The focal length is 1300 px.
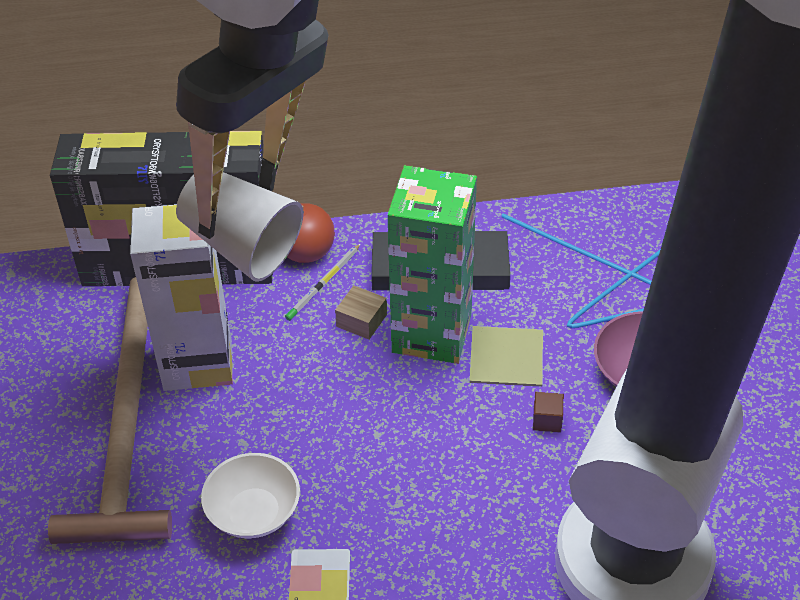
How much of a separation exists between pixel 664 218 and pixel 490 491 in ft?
1.412

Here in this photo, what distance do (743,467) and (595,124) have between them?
1494mm

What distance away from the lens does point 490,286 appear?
141.6 cm

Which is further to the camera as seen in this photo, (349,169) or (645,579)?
(349,169)

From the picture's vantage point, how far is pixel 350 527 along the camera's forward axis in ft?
4.005

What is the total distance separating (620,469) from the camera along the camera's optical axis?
0.999 m

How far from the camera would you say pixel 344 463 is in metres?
1.270

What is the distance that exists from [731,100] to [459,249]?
1.650ft

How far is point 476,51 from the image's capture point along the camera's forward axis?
9.275ft

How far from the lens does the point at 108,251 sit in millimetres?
1392

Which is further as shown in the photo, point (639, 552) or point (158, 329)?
point (158, 329)

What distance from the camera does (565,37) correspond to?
9.370ft

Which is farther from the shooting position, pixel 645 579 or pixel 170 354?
pixel 170 354

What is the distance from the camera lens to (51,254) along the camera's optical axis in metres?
1.468

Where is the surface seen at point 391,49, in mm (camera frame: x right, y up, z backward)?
(-19, 548, -2836)

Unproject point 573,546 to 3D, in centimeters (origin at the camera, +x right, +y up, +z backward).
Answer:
(15.6, -22.1, -116.3)

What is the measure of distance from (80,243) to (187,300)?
21.0 cm

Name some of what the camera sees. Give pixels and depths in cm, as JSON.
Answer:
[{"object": "block", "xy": [361, 312], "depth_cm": 136.6}]
